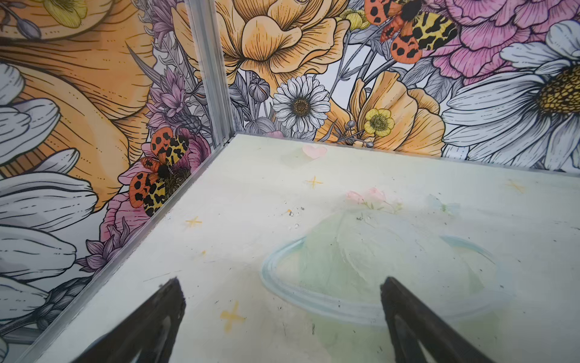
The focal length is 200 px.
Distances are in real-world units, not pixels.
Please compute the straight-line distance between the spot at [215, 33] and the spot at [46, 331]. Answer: 47.9 centimeters
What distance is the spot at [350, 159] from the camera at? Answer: 39.9 centimeters
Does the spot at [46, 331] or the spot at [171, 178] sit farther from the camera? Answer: the spot at [171, 178]
